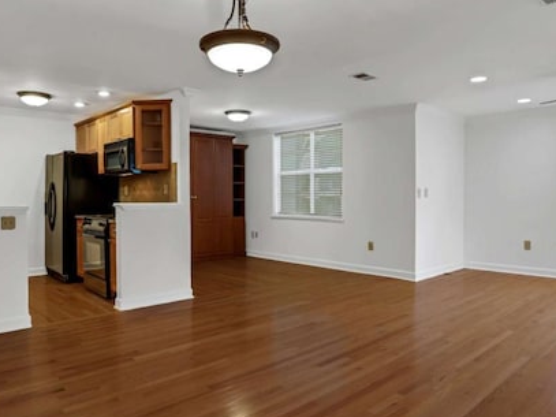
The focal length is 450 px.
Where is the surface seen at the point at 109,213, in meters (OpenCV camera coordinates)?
(-2.42, 0.08, 6.35)

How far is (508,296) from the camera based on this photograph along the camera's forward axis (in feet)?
17.2

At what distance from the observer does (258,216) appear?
858cm

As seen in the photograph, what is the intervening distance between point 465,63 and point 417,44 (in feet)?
2.74

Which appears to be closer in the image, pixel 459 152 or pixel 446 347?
pixel 446 347

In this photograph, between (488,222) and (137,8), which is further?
(488,222)

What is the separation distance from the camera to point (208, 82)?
15.6 feet

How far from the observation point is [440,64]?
4213 millimetres

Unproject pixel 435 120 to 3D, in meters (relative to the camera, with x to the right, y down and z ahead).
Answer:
(2.26, -1.26, 6.47)

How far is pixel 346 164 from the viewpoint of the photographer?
23.1 feet

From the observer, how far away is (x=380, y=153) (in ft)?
21.4

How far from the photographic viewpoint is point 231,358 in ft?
10.6

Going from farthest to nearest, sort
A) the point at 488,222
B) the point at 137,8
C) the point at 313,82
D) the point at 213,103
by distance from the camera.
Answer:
the point at 488,222
the point at 213,103
the point at 313,82
the point at 137,8

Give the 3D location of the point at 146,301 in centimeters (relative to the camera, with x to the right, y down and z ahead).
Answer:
(-140, 99, 474)

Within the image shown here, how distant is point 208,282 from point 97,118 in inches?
106

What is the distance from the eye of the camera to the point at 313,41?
3.49 m

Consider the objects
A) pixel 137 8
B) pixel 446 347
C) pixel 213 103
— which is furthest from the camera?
pixel 213 103

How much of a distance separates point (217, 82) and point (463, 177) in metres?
4.40

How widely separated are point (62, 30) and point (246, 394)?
2.83m

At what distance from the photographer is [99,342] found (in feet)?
11.7

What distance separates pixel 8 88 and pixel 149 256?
247cm

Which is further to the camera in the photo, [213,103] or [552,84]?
[213,103]

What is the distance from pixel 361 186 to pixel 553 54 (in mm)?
3296
